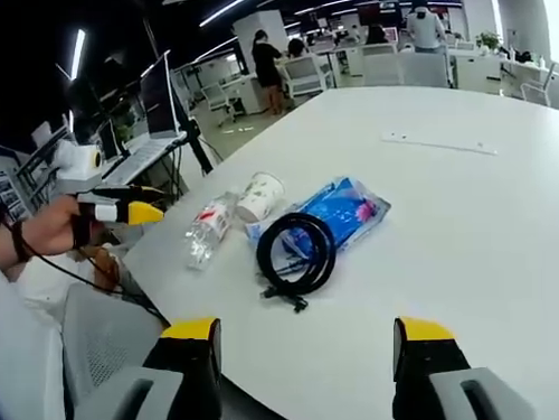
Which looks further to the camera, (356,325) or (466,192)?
(466,192)

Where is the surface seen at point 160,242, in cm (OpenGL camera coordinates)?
(-28.1, -7.4, -50.2)

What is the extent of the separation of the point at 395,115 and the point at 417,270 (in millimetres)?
564

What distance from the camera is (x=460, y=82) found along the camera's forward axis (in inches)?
76.95

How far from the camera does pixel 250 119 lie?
4.218 meters

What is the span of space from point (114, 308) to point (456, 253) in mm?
500

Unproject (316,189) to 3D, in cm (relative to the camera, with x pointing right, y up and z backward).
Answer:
(7.2, 3.9, -45.4)

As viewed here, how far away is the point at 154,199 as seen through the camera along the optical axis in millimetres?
370

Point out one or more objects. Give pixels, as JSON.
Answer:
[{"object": "table", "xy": [513, 232]}, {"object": "cable", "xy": [295, 253]}]

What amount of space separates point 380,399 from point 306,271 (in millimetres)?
178

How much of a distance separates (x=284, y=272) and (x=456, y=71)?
319.3 centimetres

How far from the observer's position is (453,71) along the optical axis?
1.964 metres

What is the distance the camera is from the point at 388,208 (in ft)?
1.041

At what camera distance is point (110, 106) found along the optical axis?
404.4 cm

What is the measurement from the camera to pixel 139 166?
0.559m

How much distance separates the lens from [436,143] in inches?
17.65

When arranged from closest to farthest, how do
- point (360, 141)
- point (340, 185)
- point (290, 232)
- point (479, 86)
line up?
point (290, 232), point (340, 185), point (360, 141), point (479, 86)

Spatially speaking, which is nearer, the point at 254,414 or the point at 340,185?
the point at 254,414
